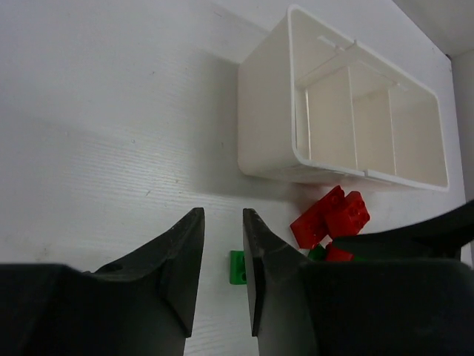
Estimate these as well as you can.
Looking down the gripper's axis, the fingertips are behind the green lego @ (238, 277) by 1.9 centimetres.
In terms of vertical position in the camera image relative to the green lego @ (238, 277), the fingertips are further up.
